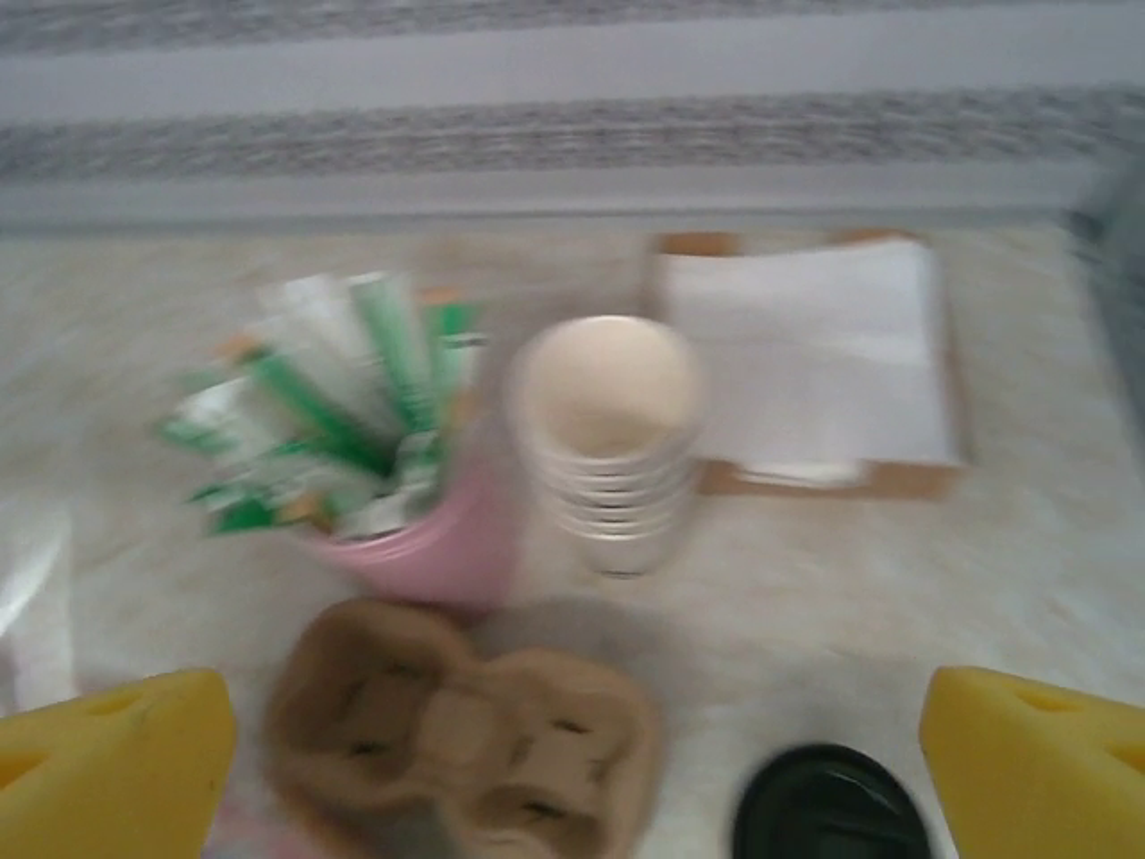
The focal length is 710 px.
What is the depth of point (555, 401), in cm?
36.1
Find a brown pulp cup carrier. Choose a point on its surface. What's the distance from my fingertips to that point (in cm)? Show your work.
Where the fingertips would meet: pixel (577, 703), depth: about 9.3 cm
Brown pulp cup carrier: pixel (534, 747), depth: about 39.5 cm
Forward = object depth - fingertip depth = 39.5 - 9.3 = 30.2 cm
Right of the fingertips: about -2.3 cm
Down from the fingertips: about 13.9 cm
Distance = sqrt(forward^2 + right^2 + down^2) = sqrt(30.2^2 + (-2.3)^2 + 13.9^2) = 33.3 cm
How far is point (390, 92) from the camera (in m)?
0.613
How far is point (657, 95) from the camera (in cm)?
59.3
